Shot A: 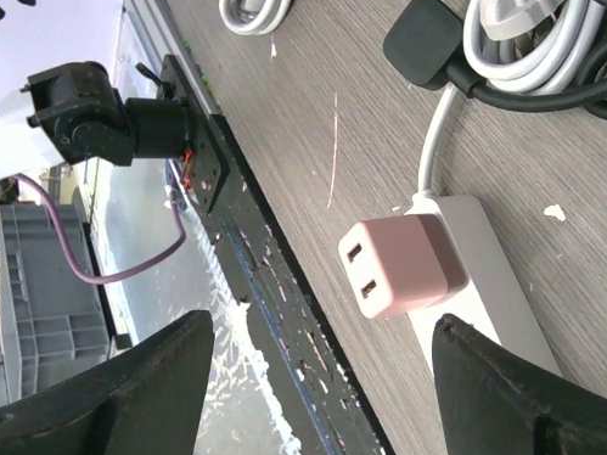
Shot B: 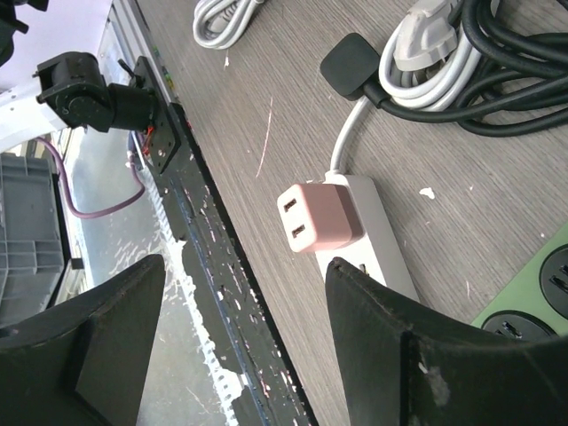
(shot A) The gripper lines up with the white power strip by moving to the right.
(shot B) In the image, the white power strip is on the right.
